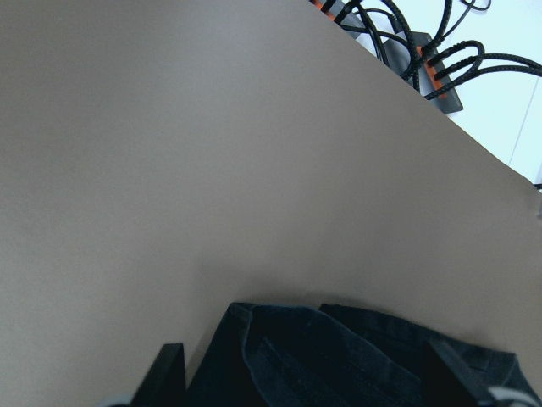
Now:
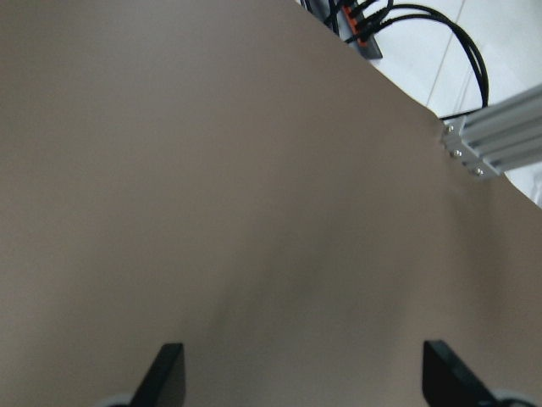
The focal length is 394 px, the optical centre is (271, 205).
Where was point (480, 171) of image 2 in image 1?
out of view
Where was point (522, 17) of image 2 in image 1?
out of view
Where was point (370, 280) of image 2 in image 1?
[452, 333]
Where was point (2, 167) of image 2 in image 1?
[48, 207]
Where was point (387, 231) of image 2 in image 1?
[470, 275]
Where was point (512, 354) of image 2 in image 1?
out of view
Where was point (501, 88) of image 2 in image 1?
out of view
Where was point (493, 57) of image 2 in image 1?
out of view
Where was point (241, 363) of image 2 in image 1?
out of view
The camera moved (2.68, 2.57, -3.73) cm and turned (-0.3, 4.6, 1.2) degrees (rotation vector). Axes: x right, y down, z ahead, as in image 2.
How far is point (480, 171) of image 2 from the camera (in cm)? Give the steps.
Match in image 1: out of view, so can't triangulate
Depth: about 37.3 cm
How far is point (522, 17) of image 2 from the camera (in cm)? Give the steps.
Match in image 1: out of view, so can't triangulate
Depth: about 69.6 cm
